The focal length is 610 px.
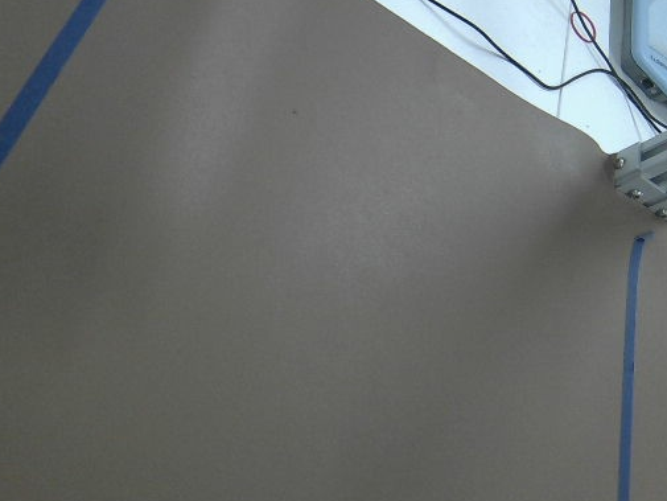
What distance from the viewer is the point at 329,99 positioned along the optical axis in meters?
0.370

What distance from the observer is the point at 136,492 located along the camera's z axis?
0.254 m

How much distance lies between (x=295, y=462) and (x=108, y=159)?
0.556ft

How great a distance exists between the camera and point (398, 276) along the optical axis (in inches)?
13.92

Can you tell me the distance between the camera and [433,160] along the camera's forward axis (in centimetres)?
39.6

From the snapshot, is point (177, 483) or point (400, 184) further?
point (400, 184)

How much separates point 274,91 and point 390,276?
0.411 feet

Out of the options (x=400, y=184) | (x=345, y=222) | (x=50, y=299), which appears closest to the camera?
(x=50, y=299)

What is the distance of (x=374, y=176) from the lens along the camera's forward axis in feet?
1.209

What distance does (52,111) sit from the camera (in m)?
0.286

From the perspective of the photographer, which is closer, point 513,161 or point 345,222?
point 345,222

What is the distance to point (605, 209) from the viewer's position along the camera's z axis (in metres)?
0.463

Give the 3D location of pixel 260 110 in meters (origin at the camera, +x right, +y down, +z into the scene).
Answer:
(-0.041, -0.079, 0.344)

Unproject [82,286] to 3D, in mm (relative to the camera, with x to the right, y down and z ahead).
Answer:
(-111, 16, 269)

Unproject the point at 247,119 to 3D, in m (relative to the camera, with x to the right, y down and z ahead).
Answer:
(-0.047, -0.072, 0.337)

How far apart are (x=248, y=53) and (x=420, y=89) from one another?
0.399ft

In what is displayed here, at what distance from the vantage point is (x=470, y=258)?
1.264ft

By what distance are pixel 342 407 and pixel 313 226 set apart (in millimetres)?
97

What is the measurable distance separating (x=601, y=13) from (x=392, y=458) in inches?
26.23

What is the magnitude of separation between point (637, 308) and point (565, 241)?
0.248 feet

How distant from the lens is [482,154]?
0.420 m

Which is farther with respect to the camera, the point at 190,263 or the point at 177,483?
the point at 190,263

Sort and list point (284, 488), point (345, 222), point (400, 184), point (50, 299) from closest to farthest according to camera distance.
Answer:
point (50, 299) < point (284, 488) < point (345, 222) < point (400, 184)
